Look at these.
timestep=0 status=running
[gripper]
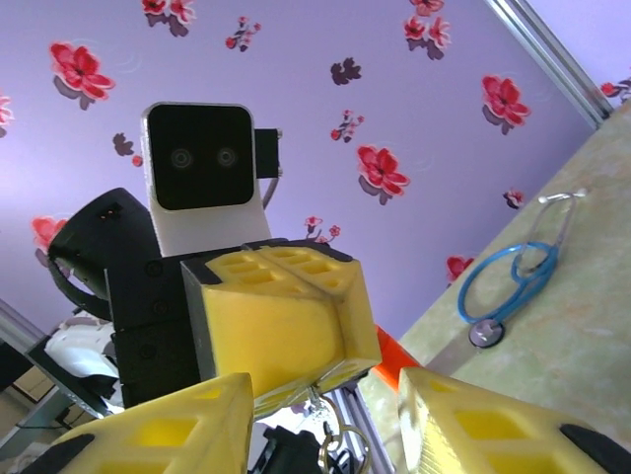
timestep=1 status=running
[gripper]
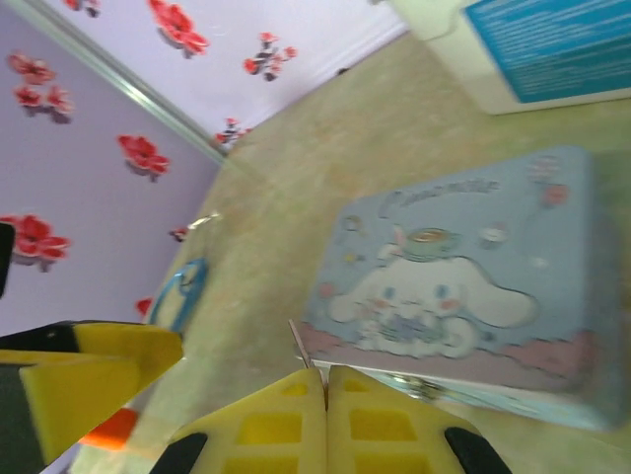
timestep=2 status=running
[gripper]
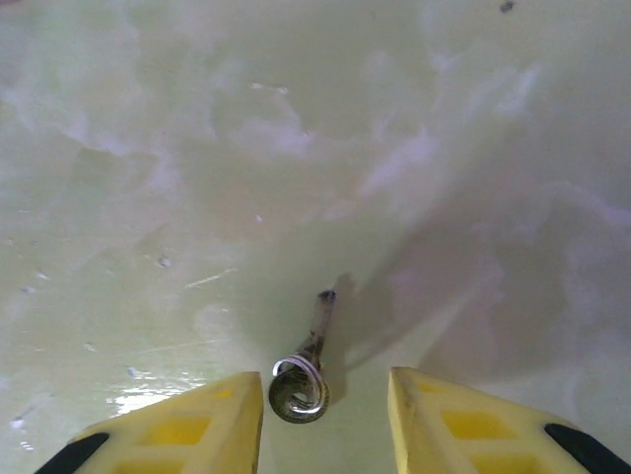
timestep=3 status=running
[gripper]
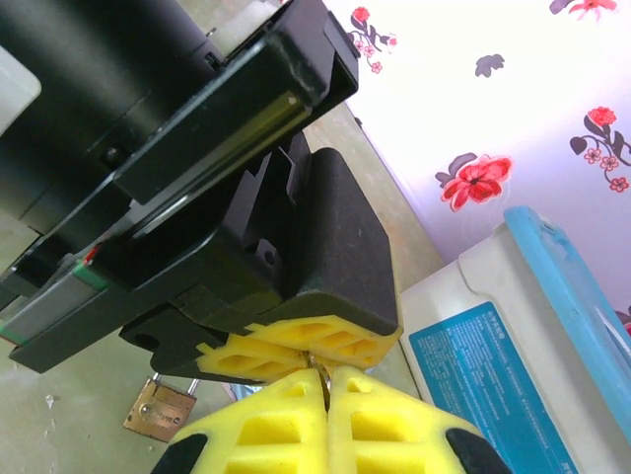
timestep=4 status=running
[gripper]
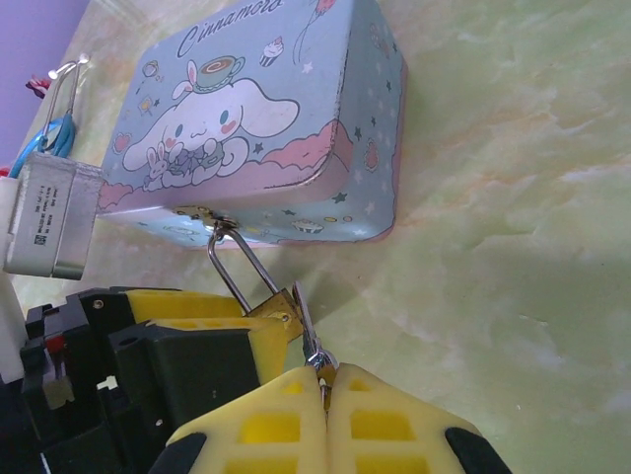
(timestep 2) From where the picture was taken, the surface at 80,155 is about 10.9 centimetres away.
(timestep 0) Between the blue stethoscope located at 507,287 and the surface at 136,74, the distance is 69.5 centimetres.
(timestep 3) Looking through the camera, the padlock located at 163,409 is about 20.1 centimetres away.
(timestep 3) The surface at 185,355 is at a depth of 9.3 centimetres.
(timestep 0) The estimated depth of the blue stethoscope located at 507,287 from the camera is 54.8 centimetres.
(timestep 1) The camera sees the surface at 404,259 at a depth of 23.7 centimetres.
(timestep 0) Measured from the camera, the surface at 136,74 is 66.0 centimetres away.
